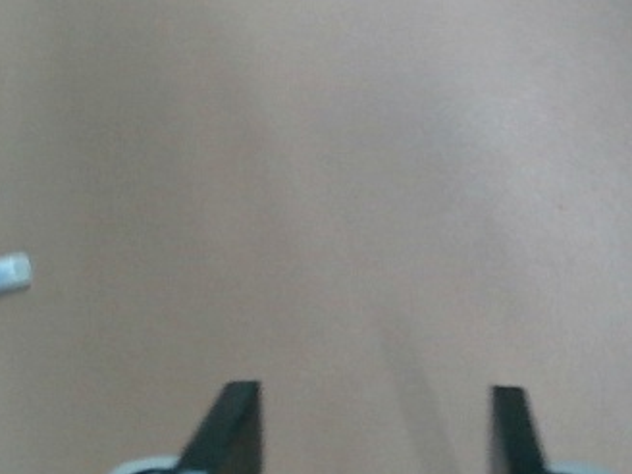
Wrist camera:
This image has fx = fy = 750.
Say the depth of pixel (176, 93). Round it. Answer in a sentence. From where the picture was taken, pixel (176, 93) is about 44 centimetres away.
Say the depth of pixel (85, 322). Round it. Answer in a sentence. From where the picture was taken, pixel (85, 322) is about 41 centimetres away.
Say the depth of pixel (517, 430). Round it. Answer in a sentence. From where the picture was taken, pixel (517, 430) is about 14 centimetres away.
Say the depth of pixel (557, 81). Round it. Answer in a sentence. From where the picture was taken, pixel (557, 81) is about 36 centimetres away.
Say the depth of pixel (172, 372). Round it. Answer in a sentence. From where the picture was taken, pixel (172, 372) is about 38 centimetres away.
